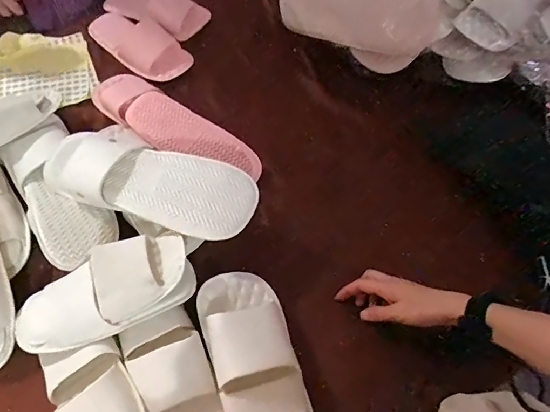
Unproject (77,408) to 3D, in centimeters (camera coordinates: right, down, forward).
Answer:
(-23.5, 24.1, 48.5)

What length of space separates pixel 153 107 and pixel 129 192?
0.584 feet

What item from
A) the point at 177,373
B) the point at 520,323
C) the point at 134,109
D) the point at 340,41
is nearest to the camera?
the point at 520,323

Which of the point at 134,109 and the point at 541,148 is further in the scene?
the point at 541,148

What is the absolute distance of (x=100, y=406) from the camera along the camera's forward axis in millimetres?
487

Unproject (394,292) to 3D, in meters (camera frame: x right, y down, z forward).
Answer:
(0.156, 0.114, 0.559)

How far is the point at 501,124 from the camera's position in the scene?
31.29 inches

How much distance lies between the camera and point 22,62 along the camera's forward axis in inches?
30.42

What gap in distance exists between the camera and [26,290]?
601 millimetres

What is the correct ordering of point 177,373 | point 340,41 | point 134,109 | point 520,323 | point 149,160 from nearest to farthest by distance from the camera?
1. point 520,323
2. point 177,373
3. point 149,160
4. point 134,109
5. point 340,41

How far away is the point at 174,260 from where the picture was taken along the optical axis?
21.24 inches

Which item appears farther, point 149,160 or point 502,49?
point 502,49

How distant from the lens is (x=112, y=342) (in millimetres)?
546

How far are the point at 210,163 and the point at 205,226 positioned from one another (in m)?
0.090

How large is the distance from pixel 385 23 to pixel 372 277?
0.427 meters

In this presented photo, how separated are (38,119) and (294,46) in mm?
499

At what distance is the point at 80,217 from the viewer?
0.606 m

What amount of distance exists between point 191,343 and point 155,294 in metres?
0.080

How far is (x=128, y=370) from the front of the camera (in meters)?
0.518

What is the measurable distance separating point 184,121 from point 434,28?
0.453m

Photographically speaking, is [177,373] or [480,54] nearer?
[177,373]

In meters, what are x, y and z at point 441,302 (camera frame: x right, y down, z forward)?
(0.204, 0.118, 0.526)

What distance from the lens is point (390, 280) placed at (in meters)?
0.586
